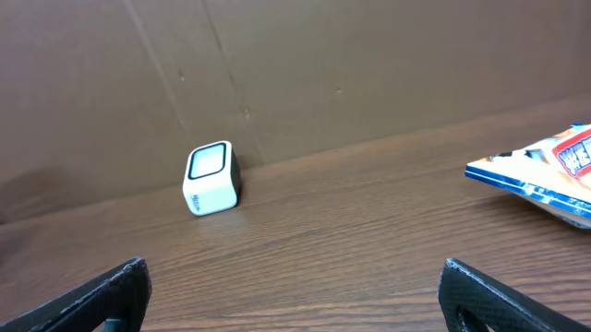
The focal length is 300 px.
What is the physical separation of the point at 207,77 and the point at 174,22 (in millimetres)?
114

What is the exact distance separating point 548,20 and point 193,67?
640 mm

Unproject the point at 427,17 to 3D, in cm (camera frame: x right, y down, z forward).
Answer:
(23.4, -25.6, 51.8)

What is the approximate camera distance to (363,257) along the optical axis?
341 mm

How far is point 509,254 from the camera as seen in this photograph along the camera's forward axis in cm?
28.8

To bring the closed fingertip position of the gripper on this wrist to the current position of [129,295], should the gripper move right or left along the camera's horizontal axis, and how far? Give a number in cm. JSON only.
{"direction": "left", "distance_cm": 4.6}

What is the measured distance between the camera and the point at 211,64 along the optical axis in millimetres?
588

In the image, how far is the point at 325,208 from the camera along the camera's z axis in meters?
0.446

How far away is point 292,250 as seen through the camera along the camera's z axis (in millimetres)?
387

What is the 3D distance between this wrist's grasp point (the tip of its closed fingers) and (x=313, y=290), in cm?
24.5

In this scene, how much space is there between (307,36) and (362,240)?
15.00 inches

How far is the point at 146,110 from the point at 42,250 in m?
0.352

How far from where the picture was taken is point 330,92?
590mm

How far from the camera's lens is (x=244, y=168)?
67.9cm

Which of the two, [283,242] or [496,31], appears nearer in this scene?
[283,242]

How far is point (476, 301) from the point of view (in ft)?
0.246

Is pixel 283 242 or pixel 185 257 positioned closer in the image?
pixel 283 242

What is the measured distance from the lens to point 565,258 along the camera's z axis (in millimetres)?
268

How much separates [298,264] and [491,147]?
1.166 feet

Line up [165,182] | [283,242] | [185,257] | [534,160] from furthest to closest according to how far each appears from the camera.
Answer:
[165,182] > [185,257] > [283,242] > [534,160]

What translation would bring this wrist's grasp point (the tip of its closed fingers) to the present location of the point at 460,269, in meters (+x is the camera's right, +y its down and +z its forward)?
(0.047, -0.006, -0.012)

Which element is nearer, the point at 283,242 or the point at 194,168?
the point at 283,242

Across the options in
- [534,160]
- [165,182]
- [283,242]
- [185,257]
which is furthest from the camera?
[165,182]

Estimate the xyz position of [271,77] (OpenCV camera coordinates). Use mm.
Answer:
(-41, -171, 588)

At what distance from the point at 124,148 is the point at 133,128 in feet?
0.202

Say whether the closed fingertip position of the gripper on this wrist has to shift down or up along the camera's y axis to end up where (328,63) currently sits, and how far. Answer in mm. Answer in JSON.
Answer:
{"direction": "up", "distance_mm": 228}

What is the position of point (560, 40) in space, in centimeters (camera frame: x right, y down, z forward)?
(46.5, -21.6, 51.5)
